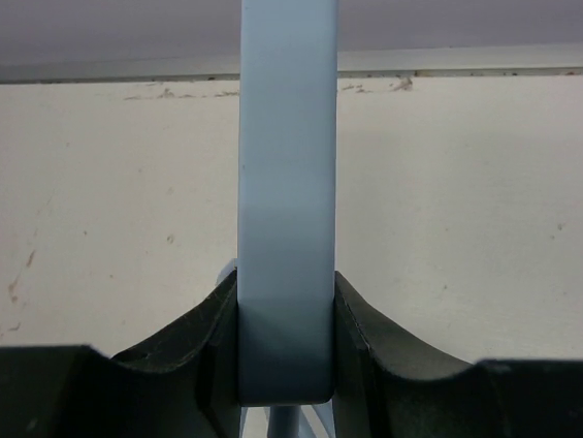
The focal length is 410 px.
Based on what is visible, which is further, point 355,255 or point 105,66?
point 105,66

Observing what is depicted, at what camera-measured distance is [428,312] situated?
27.9 centimetres

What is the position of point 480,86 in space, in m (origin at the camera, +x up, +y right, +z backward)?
(0.102, 0.145, -0.313)

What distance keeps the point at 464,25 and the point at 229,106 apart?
206 millimetres

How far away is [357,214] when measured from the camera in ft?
1.029

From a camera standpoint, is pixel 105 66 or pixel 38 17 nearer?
pixel 38 17

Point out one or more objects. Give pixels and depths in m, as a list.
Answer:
- pale blue socket strip [288, 132]: 0.107 m

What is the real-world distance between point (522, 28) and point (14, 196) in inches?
19.65

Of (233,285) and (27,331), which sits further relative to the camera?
(27,331)

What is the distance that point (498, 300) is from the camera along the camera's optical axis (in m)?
0.268

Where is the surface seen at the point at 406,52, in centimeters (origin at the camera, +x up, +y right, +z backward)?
(14.0, 9.6, -34.4)

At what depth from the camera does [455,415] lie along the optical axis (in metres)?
0.043

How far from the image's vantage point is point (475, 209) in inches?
11.39

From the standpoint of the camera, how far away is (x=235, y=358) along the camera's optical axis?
113 millimetres

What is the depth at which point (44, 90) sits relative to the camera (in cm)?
46.5

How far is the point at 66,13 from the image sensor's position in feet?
1.287

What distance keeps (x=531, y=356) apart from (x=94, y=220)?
0.413 metres

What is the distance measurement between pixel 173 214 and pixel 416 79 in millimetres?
236
